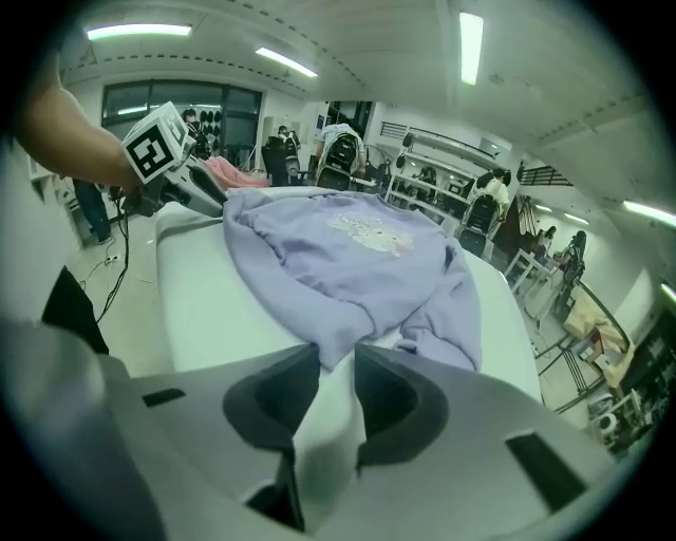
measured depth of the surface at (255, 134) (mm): 3157
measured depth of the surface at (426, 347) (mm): 130
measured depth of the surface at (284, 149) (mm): 1651
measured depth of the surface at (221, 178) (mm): 1174
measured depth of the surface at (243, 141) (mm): 3041
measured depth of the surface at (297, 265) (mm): 165
